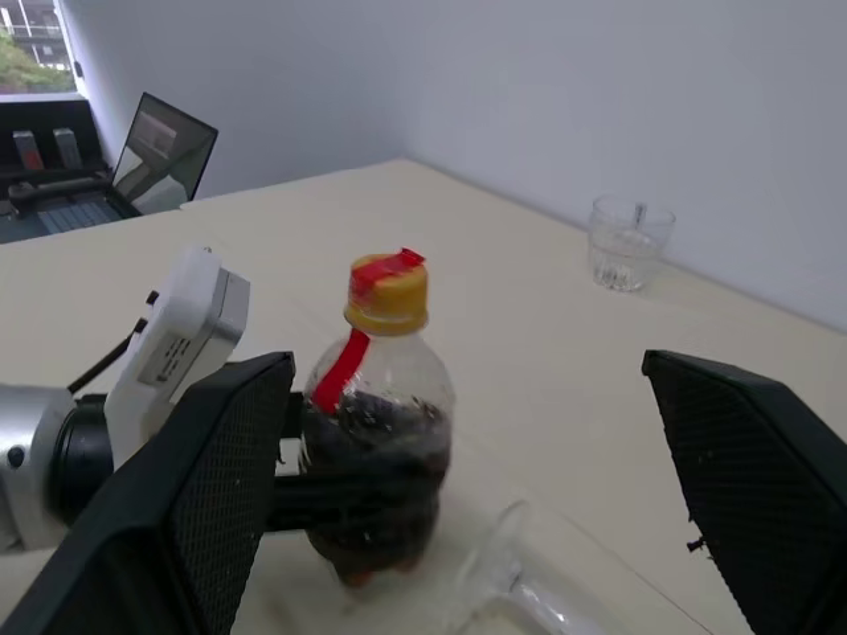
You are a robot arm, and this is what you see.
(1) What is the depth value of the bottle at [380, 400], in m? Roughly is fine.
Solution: Approximately 0.20m
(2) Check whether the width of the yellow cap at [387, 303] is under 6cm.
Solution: Yep
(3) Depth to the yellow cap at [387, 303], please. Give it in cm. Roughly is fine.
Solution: Approximately 18cm
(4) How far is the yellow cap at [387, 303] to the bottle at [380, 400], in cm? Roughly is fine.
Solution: Approximately 4cm
